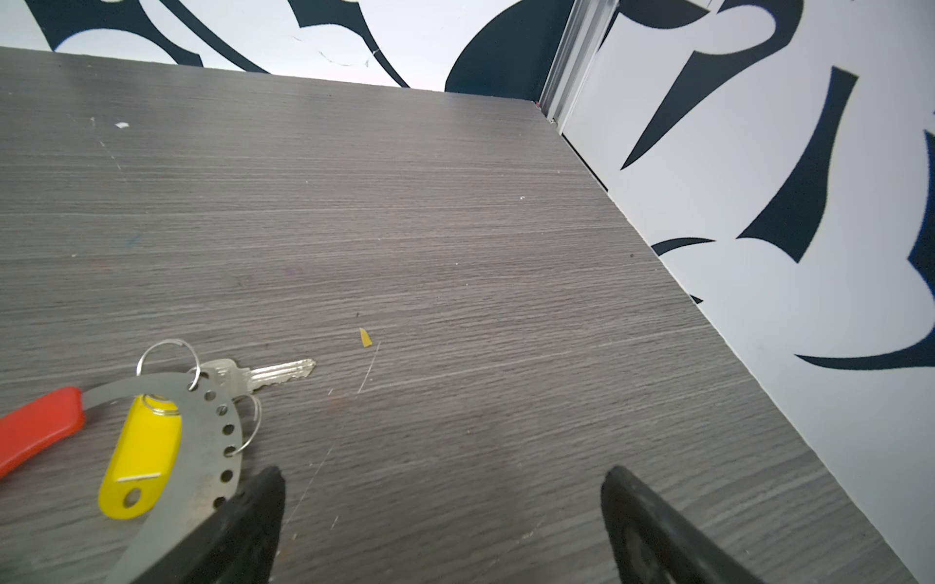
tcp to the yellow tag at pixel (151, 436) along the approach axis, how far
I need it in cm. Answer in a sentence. I'd say 3.2 cm.
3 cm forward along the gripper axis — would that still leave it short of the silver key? Yes.
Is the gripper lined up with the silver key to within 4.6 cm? No.
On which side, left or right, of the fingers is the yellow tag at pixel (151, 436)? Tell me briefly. My answer: left.
